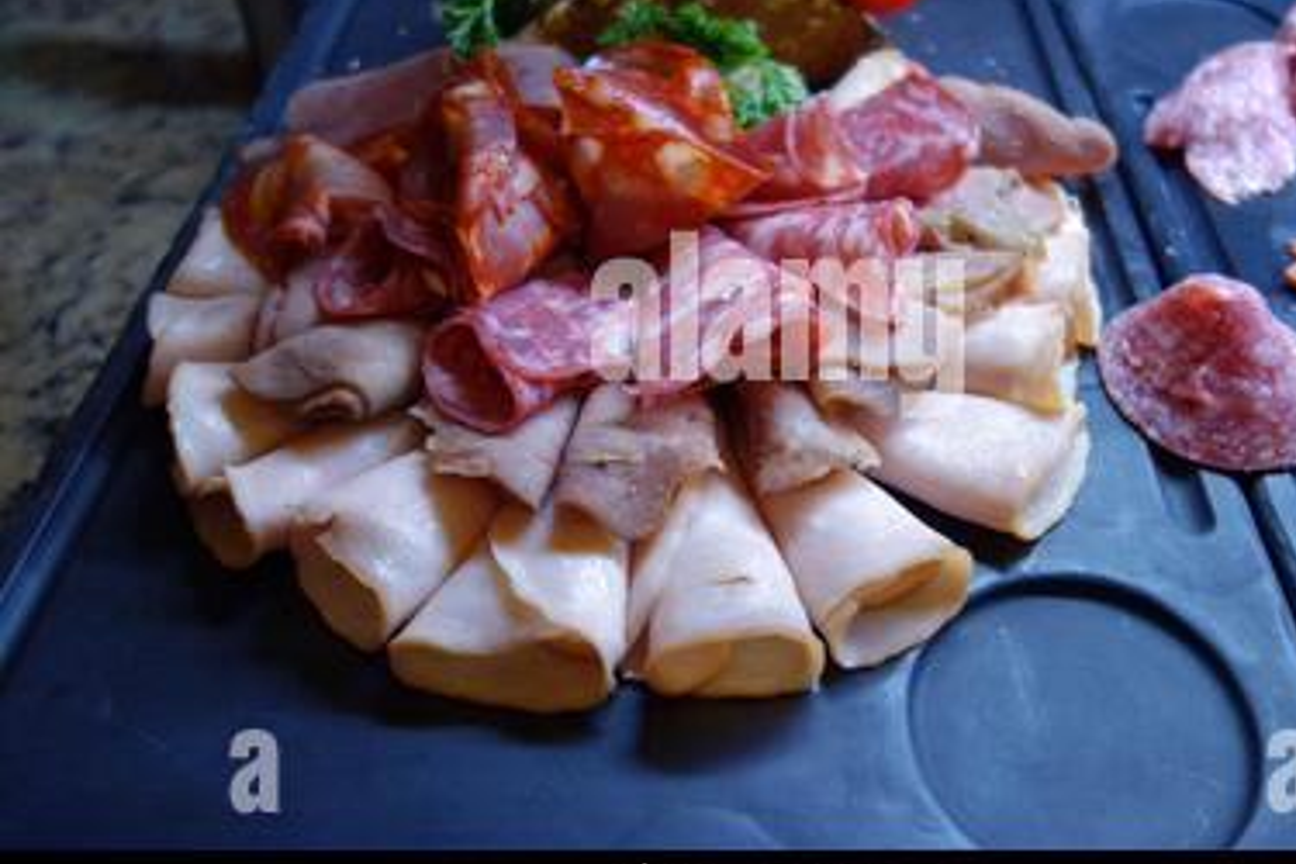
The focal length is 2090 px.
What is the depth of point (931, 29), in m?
0.772
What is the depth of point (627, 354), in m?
0.567
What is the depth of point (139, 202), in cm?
77.1
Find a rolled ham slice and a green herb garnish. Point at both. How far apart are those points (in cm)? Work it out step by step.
Rolled ham slice: pixel (983, 457), depth ≈ 56.5 cm
Green herb garnish: pixel (724, 53), depth ≈ 68.6 cm
Offset across the image ≈ 14.7 cm
Depth offset = 68.6 - 56.5 = 12.1 cm
Total distance = sqrt(offset across the image^2 + depth offset^2) = sqrt(14.7^2 + 12.1^2) = 19.0 cm
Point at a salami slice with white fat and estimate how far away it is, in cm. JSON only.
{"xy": [1218, 378], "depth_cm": 60.0}
